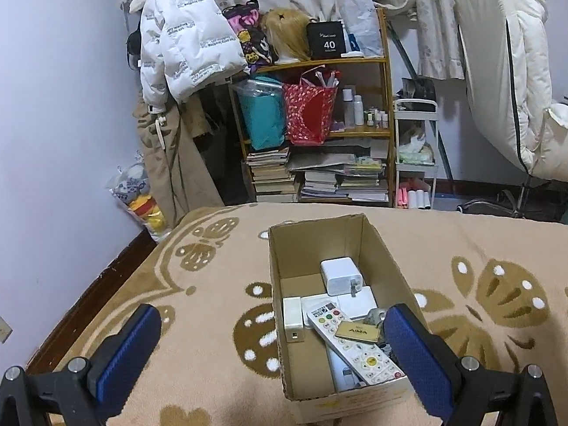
What is the distance between the cluttered wooden shelf seen at x=382, y=119 and the open cardboard box seen at x=382, y=250, measured point to point?
A. 94.2 cm
B. 404.7 cm
C. 195.2 cm
Answer: A
Not the pixel distance, the real one: how far is the gold card seen at x=358, y=331 from the white adapter seen at x=292, y=320?
A. 8.5 cm
B. 5.5 cm
Answer: A
how far away is the open cardboard box seen at x=382, y=250 from the camera in this shot
A. 52.2 cm
B. 83.4 cm
C. 32.7 cm
Answer: C
how wide is the white charger block seen at x=338, y=277, more than 4 cm?
A. Yes
B. No
Answer: A
